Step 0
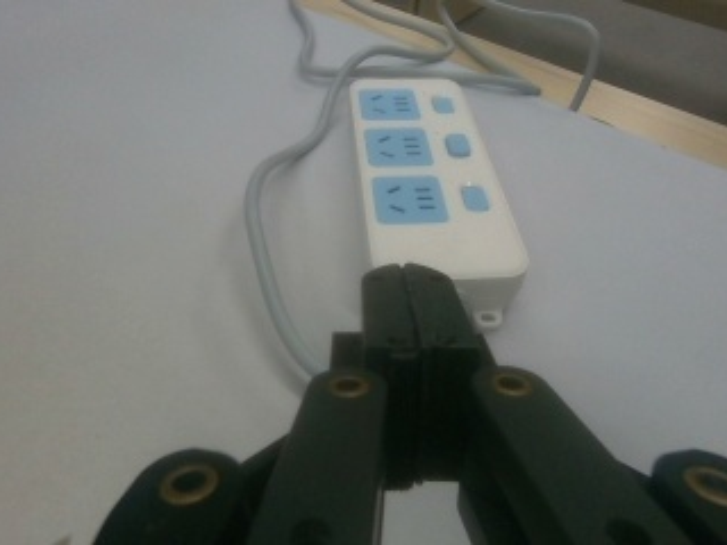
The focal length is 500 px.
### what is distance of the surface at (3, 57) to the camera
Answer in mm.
368 millimetres

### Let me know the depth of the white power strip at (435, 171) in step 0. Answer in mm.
256 millimetres

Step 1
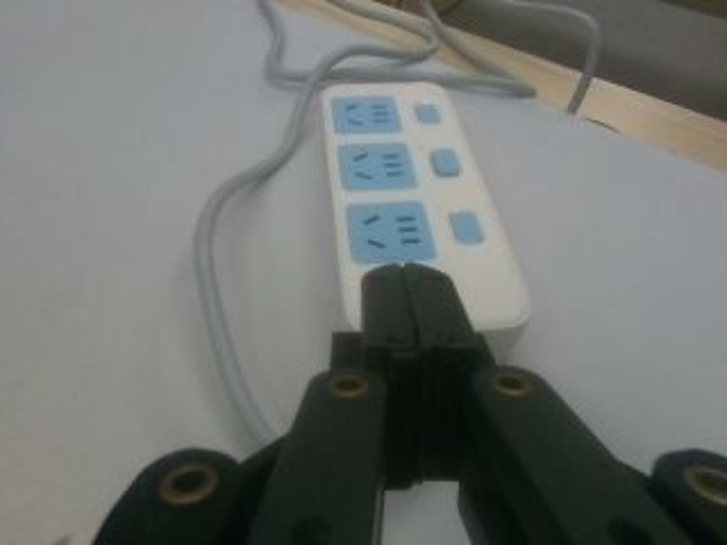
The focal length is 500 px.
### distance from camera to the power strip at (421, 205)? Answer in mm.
216 millimetres

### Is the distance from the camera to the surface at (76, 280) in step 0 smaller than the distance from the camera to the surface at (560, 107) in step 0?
yes

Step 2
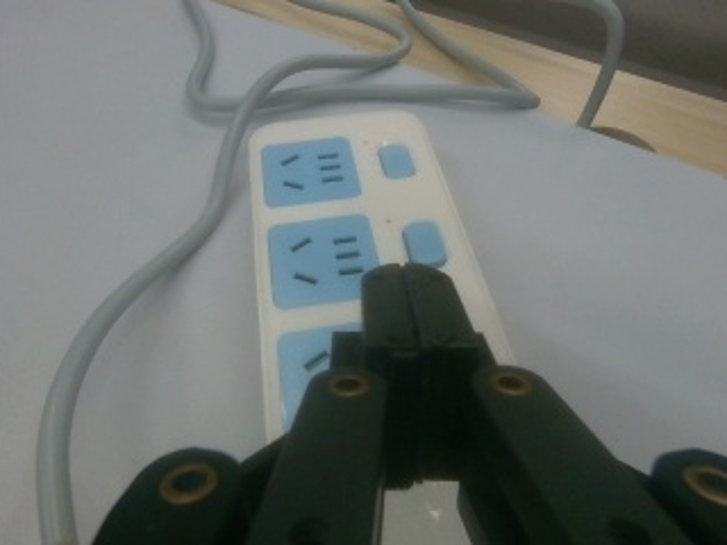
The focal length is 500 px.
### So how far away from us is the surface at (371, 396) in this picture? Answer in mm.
70 millimetres

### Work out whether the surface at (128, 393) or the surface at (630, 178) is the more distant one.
the surface at (630, 178)

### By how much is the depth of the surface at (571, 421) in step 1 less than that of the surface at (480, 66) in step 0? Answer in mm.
372 millimetres

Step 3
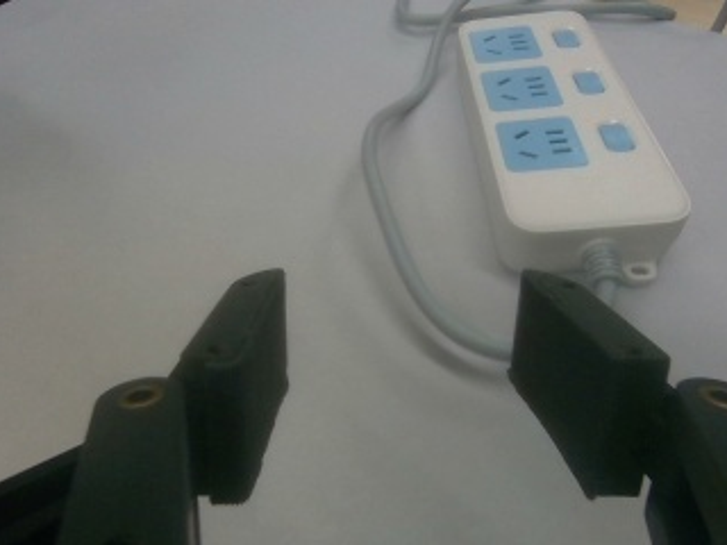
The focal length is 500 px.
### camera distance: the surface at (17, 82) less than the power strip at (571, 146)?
no

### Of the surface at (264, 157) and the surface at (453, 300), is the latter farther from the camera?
no

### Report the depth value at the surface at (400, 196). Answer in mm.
248 millimetres

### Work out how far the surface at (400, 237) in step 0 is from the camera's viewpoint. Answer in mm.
225 millimetres

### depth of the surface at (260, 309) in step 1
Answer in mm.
214 millimetres

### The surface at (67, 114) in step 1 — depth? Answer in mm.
298 millimetres

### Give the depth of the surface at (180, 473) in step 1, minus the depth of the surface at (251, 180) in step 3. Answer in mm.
-212 millimetres

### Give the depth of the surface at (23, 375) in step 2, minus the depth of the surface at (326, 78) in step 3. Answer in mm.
-153 millimetres

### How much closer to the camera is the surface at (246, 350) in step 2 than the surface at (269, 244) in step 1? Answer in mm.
66 millimetres

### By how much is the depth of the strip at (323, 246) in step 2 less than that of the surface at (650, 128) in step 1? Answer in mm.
189 millimetres

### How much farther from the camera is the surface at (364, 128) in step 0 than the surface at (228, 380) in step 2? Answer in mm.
112 millimetres

